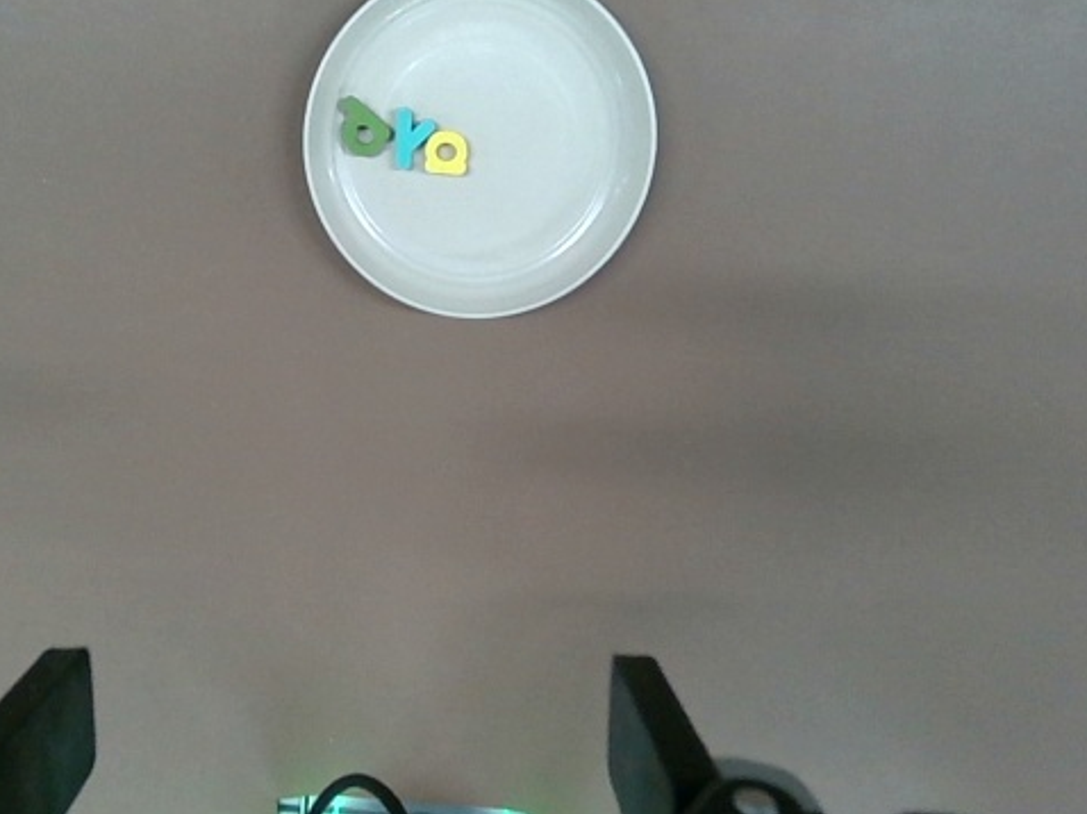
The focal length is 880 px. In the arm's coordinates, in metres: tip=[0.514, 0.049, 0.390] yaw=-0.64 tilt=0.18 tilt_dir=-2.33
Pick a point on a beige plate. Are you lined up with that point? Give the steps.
Beige plate: pixel (483, 135)
Spot straight below the gripper: (406, 265)
Offset right in the picture: about 0.045 m
Offset up in the picture: about 0.076 m
Picture right, in the arm's axes = (cos(yaw), sin(yaw)) = (cos(-0.64), sin(-0.64)) = (0.802, -0.597)
Picture up, in the arm's axes = (-sin(yaw), cos(yaw)) = (0.597, 0.802)
Move = offset right * picture right + offset up * picture up = 0.045 * (0.802, -0.597) + 0.076 * (0.597, 0.802) = (0.081, 0.034) m
Goal = tip + move = (0.514, 0.049) + (0.081, 0.034) = (0.595, 0.083) m
Distance to move = sqrt(0.081^2 + 0.034^2) = 0.088 m
Lined up (within 0.02 m)? 0.088 >= 0.02, so no
